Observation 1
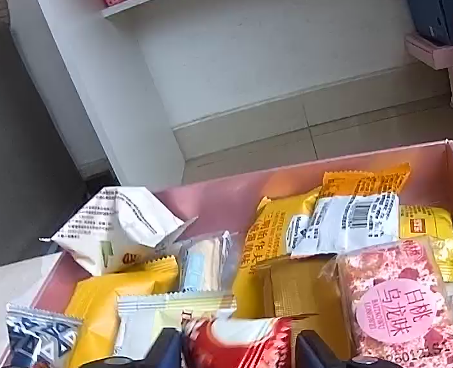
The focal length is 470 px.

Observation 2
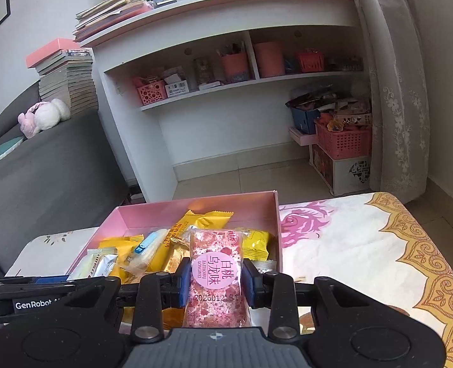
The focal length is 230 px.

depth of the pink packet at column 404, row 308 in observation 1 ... 14 cm
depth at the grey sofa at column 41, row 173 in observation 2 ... 59 cm
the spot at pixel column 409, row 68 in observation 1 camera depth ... 111 cm
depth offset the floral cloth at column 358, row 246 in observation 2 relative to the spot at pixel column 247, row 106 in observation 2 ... -85 cm
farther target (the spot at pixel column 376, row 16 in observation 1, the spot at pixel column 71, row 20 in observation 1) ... the spot at pixel column 376, row 16 in observation 1
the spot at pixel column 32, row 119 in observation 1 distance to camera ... 100 cm
